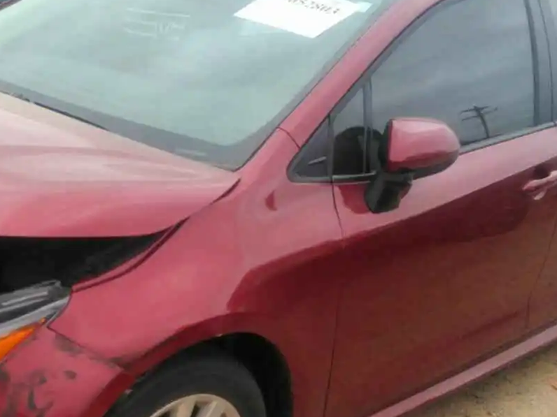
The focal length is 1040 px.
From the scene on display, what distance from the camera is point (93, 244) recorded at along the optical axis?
2.39m

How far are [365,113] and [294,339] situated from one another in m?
0.68

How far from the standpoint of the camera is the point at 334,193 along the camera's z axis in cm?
291

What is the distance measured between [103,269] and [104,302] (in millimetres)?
88

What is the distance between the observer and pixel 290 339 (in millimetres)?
2775

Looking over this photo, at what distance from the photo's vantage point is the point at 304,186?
2.83 m

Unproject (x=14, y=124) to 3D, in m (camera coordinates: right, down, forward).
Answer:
(-0.67, -0.22, 2.63)

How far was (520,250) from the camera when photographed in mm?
3634

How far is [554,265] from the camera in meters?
3.89

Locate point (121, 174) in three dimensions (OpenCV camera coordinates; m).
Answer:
(-0.38, -0.08, 2.50)

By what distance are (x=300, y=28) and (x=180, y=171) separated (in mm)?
766

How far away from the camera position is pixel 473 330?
357 cm

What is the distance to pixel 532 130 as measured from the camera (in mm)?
3681

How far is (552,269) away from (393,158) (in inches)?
49.9

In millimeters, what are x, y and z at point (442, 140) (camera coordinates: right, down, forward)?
(436, -179, 2926)

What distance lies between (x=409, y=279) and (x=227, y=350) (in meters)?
0.70

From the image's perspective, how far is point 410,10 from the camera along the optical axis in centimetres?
323

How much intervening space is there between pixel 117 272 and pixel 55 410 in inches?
14.3
